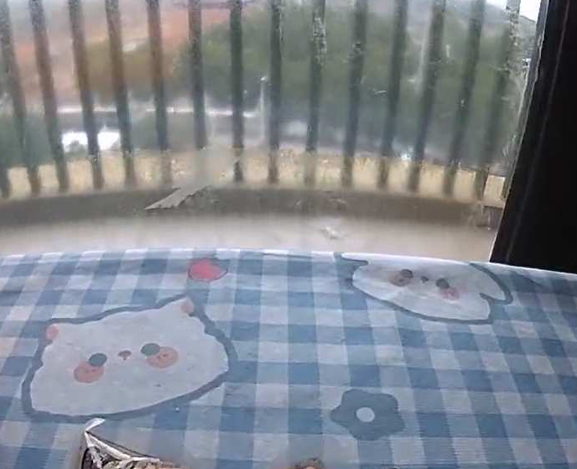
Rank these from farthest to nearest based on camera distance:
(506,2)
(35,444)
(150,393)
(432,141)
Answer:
(432,141)
(506,2)
(150,393)
(35,444)

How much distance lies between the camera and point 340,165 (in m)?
0.525

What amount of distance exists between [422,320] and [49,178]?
16.55 inches

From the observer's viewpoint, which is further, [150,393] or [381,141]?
[381,141]

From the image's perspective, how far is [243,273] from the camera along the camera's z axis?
0.303 meters

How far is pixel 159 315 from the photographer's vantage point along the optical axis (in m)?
0.266

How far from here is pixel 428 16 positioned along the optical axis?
1.459ft

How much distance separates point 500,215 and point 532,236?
0.047 meters

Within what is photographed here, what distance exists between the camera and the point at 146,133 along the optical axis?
0.501m

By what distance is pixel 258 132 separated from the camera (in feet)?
1.659

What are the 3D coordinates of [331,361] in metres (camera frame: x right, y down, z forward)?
(0.021, 0.060, 0.242)

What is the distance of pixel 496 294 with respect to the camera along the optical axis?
30.3 cm

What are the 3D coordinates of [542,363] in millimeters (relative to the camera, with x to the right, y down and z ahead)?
(139, 61, 251)

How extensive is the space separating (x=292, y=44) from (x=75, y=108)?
0.216 metres

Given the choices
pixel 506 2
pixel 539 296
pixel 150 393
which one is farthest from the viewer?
pixel 506 2

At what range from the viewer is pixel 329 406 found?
21.7 centimetres

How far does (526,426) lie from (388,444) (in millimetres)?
72

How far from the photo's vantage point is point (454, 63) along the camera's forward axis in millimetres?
467

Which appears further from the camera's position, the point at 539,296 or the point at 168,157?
the point at 168,157

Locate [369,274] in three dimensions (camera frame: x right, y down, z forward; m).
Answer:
(0.048, 0.023, 0.307)

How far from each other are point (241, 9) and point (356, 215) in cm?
24.2

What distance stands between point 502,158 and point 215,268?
355 mm
